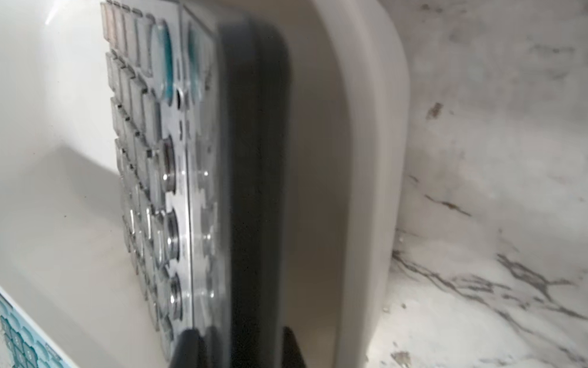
Using depth, how far is the surface at (5, 221) from the surface at (465, 44)?
a) 45.8 centimeters b) 24.5 centimeters
-> b
I'd like to know which is nearer the camera: the surface at (501, 213) or the surface at (5, 221).
a) the surface at (501, 213) b) the surface at (5, 221)
-> a
Tell me the distance between the camera and the surface at (408, 136).
a) 8.8 centimeters b) 14.2 centimeters c) 37.3 centimeters d) 23.0 centimeters
-> b
How far do you reckon the surface at (501, 213) is from the surface at (530, 142)?
a) 2.2 centimeters b) 7.8 centimeters c) 4.1 centimeters
-> a
